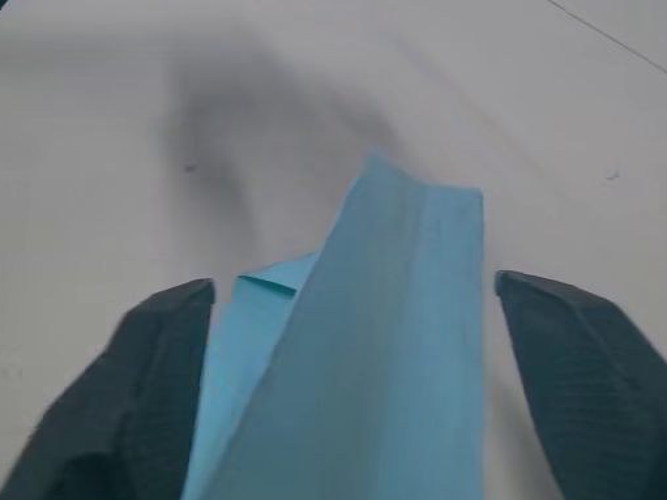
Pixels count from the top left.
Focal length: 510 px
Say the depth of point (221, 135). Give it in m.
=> Around 0.22 m.
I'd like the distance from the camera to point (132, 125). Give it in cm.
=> Around 22 cm.
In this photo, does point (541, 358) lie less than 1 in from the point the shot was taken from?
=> No.
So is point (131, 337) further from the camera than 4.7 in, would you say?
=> No.
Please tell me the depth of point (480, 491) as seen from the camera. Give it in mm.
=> Around 108 mm.
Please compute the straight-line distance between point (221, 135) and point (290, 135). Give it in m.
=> Around 0.03 m.
